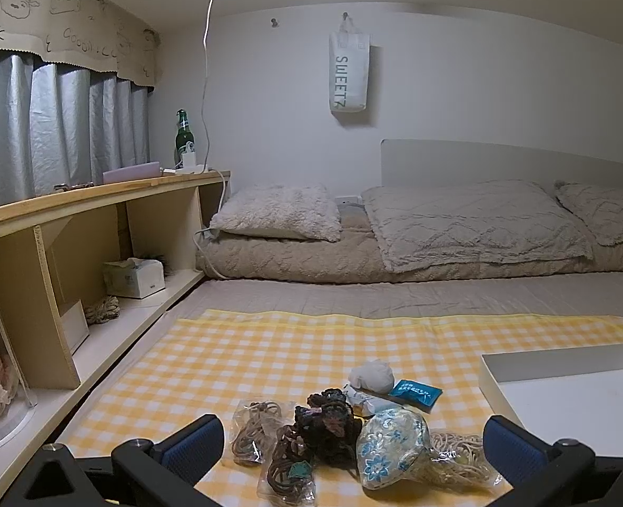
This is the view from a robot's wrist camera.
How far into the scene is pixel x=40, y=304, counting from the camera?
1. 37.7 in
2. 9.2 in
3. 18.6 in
3
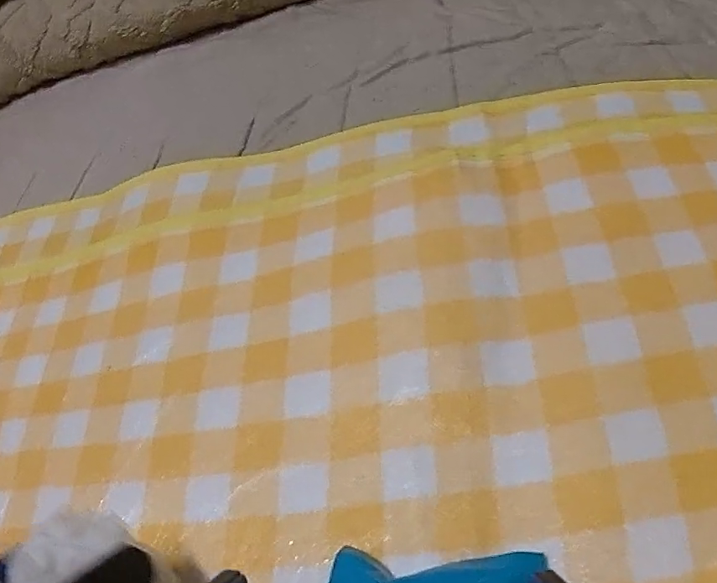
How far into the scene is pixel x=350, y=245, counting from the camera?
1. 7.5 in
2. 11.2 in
2
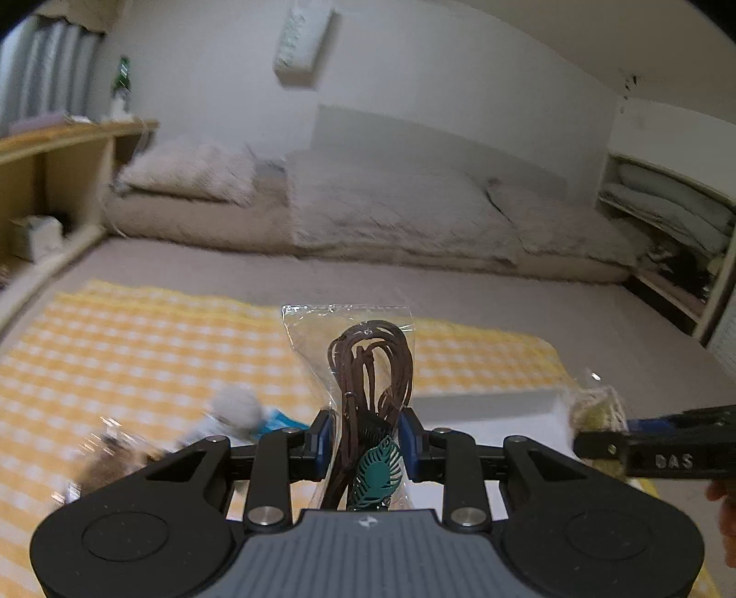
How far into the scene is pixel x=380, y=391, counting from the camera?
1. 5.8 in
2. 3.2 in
1
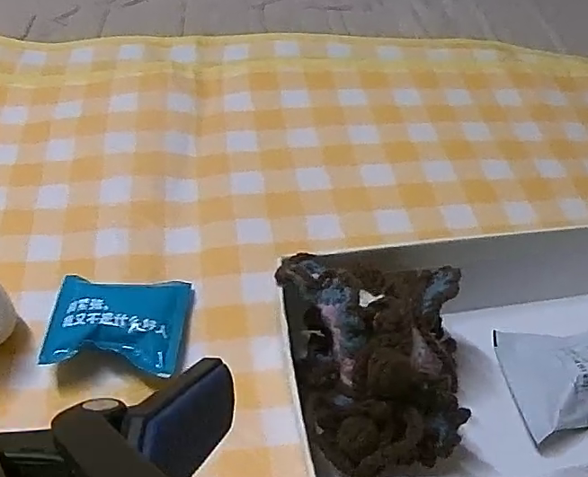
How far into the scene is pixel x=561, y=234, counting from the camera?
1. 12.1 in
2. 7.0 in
1
